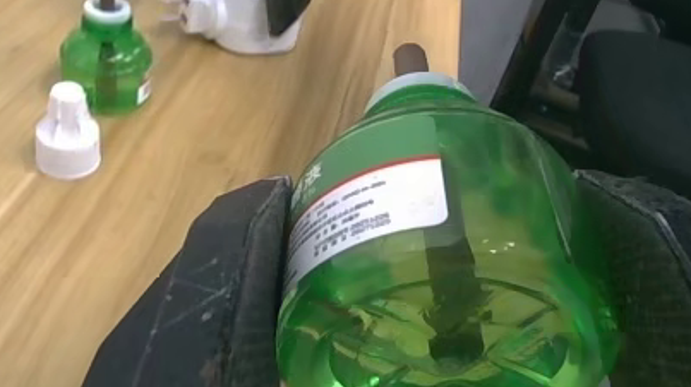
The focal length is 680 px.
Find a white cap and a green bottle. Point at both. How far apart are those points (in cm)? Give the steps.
White cap: pixel (67, 136), depth ≈ 29.0 cm
Green bottle: pixel (444, 315), depth ≈ 7.6 cm
Difference across the image ≈ 14.3 cm
Depth difference = 29.0 - 7.6 = 21.4 cm
Distance = √(difference across the image² + depth difference²) = √(14.3² + 21.4²) = 25.7 cm
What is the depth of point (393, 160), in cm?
8.2
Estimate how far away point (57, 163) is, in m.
0.293
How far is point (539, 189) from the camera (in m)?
0.081
